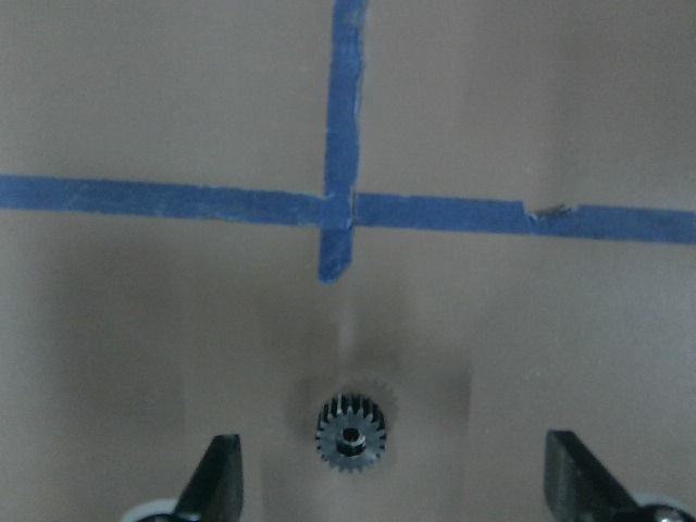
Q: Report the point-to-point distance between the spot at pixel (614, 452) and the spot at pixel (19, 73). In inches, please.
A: 8.5 inches.
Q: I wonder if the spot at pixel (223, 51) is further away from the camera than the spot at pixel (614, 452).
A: No.
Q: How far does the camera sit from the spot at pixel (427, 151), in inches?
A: 5.8 inches.
